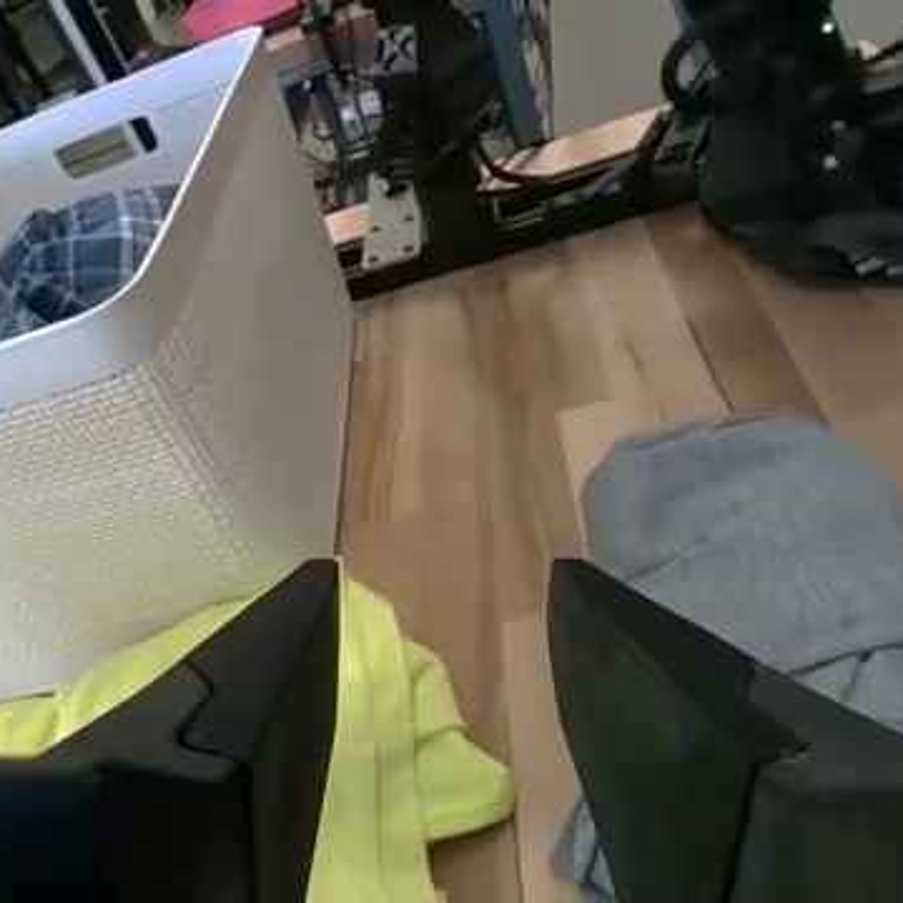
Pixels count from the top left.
**Which side of the grey garment at (751,525) do I nudge, left or right, so it ends up closer to the middle of the image?**
right

**Moving the blue plaid garment at (68,259) the least distance sideways to touch a side border, which border, left or right, would it touch?**
left

**After the wrist spins the camera 360 degrees about its viewing axis, where does the grey garment at (751,525) appear, right or left?**
right

